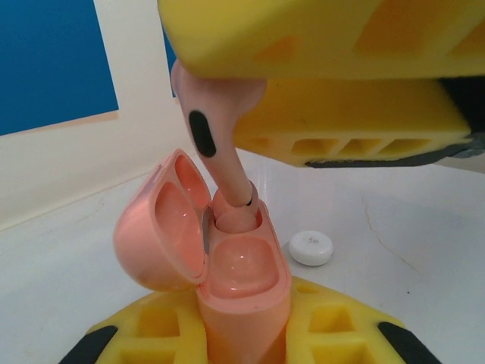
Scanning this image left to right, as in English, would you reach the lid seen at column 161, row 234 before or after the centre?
Before.
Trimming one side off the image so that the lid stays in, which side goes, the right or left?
Right.
